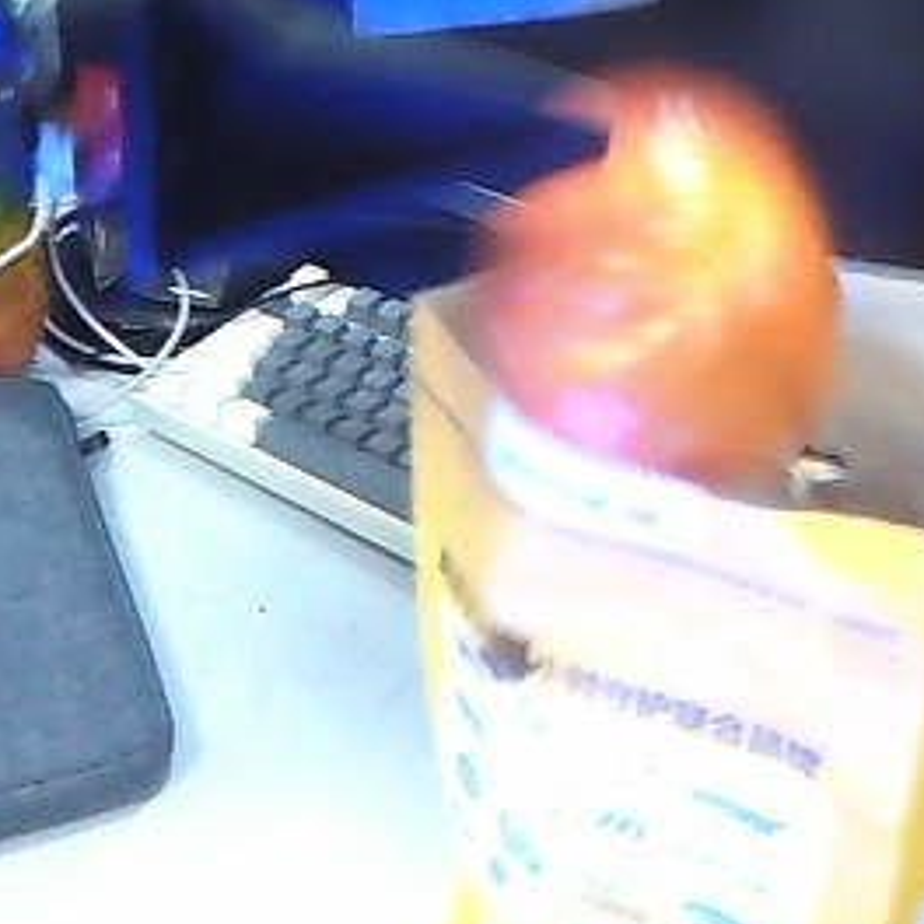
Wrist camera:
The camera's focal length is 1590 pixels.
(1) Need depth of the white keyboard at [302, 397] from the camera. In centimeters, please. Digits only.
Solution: 77.2
